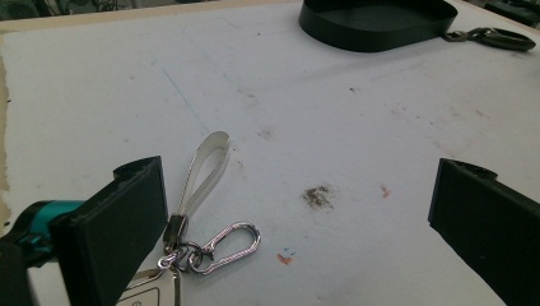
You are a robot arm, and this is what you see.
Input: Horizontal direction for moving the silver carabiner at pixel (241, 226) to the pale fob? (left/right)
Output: Left.
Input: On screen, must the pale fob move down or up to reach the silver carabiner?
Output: Up.
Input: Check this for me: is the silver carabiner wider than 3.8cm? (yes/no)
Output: No.
